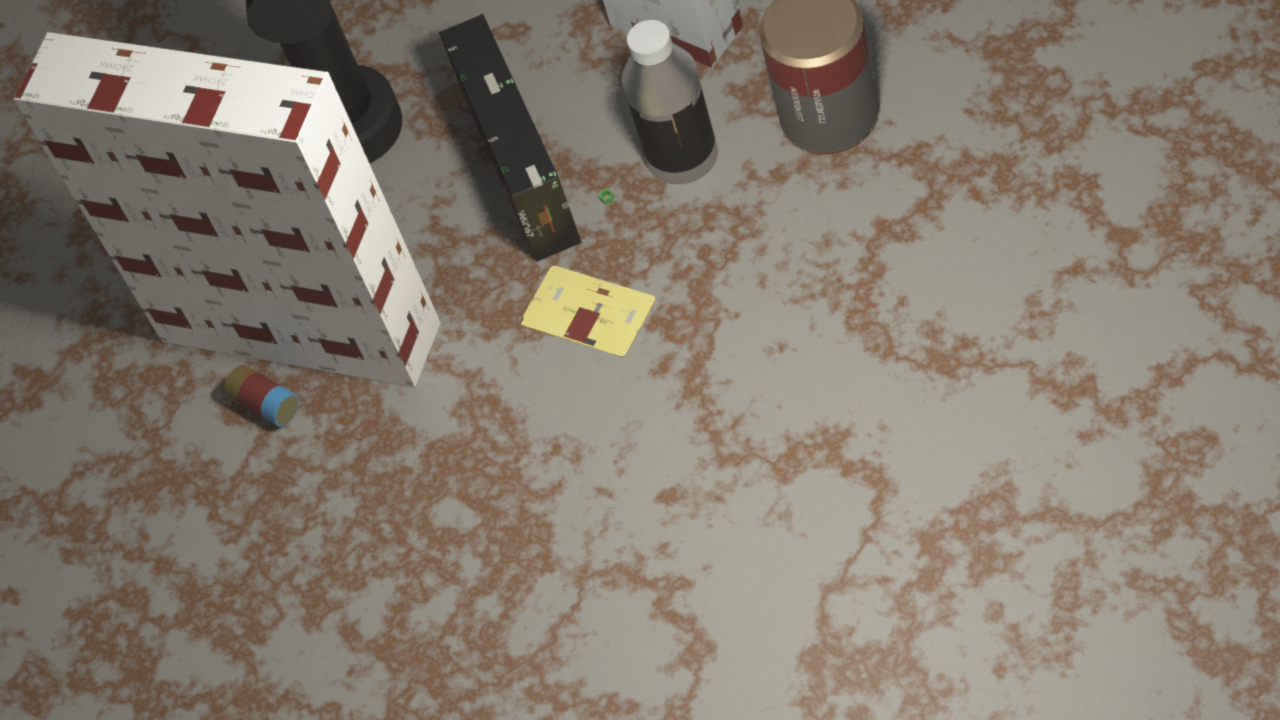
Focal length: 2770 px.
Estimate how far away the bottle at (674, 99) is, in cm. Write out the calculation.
Real span ~ 5.3 cm
Endpoints: (631, 112), (702, 91)
Span in pixels = sqrt((702 - 631)**2 + (112 - 91)**2) = 74 px
Depth = focal length * real span / span in pixels = 2770 * 5.3 / 74 = 198.4 cm
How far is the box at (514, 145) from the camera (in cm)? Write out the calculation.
Real span ~ 18.7 cm
Endpoints: (460, 23), (561, 251)
Span in pixels = sqrt((561 - 460)**2 + (251 - 23)**2) = 249 px
Depth = focal length * real span / span in pixels = 2770 * 18.7 / 249 = 208.0 cm
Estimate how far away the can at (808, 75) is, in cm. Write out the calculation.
Real span ~ 7.2 cm
Endpoints: (770, 82), (870, 64)
Span in pixels = sqrt((870 - 770)**2 + (82 - 64)**2) = 102 px
Depth = focal length * real span / span in pixels = 2770 * 7.2 / 102 = 195.5 cm
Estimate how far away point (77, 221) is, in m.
2.129
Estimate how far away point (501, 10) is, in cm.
216.3
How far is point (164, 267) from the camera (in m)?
1.947
